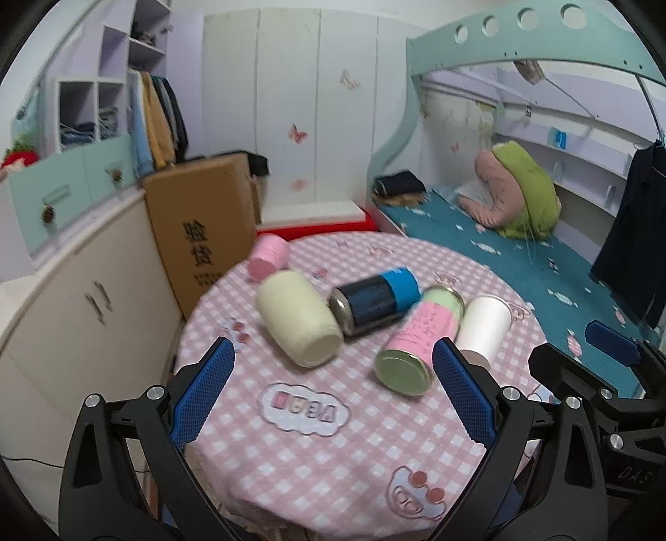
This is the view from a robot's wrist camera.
(1) depth of pixel <399, 110>
Solution: 5 feet
(2) I need the actual distance from pixel <456, 155> to pixel <404, 452>, not the on-screen one.
Solution: 7 feet
(3) Using depth, how far is pixel <222, 92> from pixel <404, 139>?
Solution: 4 feet
(4) depth from camera for pixel <404, 139>
Solution: 5 feet
(5) Need the closer of pixel <222, 92> and pixel <501, 283> to the camera.
Solution: pixel <501, 283>
(6) the depth at pixel <456, 155>?
Solution: 6 feet
(7) Of pixel <404, 452> and pixel <274, 394>, which has the smaller depth?
Solution: pixel <404, 452>
(8) Next, the distance between pixel <501, 283> and pixel <399, 110>.
Solution: 5 feet
